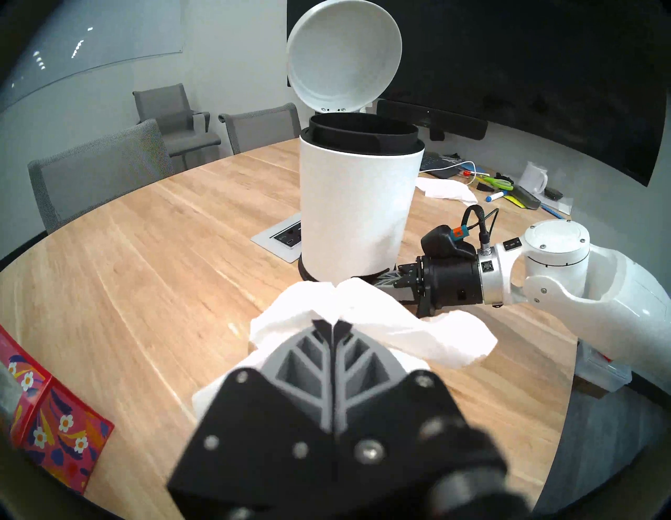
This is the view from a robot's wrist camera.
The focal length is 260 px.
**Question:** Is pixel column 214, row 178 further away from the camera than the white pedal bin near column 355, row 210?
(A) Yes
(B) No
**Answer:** A

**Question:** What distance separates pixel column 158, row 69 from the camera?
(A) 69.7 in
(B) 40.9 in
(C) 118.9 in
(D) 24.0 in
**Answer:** A

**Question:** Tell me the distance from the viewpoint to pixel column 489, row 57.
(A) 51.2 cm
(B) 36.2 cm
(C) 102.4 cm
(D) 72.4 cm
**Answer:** D

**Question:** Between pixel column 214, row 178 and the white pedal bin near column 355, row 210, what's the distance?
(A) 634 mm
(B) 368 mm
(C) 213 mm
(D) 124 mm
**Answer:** A

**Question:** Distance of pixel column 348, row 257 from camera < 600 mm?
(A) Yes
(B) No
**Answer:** A

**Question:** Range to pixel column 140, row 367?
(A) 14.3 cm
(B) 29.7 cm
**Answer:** B

